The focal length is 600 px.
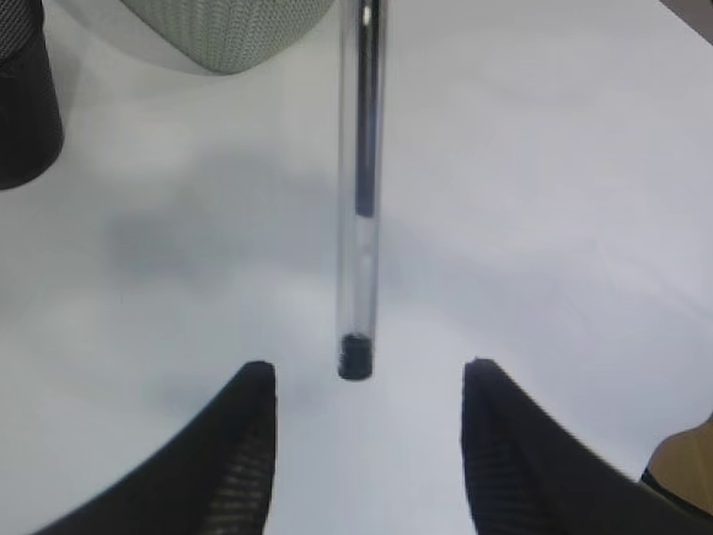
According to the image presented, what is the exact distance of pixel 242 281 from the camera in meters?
0.38

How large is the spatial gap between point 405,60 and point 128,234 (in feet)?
0.90

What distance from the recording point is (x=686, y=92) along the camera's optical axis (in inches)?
24.27

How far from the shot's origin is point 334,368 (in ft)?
1.23

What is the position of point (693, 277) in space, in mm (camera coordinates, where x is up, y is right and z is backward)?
(-8, 282, -509)

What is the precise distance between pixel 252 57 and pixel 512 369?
28.8cm

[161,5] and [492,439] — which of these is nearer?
[492,439]

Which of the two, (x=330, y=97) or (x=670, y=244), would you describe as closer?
(x=330, y=97)

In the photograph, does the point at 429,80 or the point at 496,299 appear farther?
the point at 429,80

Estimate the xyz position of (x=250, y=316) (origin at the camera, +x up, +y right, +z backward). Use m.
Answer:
(-0.030, -0.065, -0.373)

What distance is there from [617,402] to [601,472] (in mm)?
391

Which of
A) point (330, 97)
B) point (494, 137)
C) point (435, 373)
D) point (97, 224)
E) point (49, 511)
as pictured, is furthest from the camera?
point (494, 137)

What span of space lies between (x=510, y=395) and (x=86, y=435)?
281mm

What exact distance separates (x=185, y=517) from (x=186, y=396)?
285mm

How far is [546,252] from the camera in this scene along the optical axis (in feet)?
1.54

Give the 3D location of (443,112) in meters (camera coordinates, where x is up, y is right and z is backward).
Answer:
(0.128, 0.072, -0.497)

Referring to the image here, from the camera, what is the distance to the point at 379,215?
16.97 inches

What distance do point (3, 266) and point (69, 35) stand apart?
6.95 inches

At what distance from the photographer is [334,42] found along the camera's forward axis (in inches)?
19.35

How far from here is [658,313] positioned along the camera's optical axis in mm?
479

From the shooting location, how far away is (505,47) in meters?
0.56

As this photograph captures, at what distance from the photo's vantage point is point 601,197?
1.686ft

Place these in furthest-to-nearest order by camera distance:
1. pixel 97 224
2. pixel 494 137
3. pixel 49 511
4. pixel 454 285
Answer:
pixel 494 137 > pixel 454 285 > pixel 97 224 > pixel 49 511
